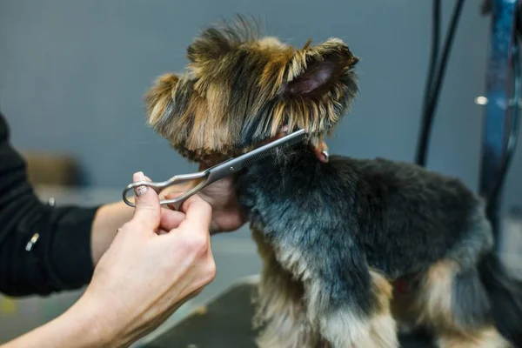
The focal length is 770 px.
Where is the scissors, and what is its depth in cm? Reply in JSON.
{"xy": [217, 170], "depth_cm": 66.8}
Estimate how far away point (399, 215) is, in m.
0.733
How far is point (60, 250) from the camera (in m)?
0.894
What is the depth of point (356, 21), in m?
0.990
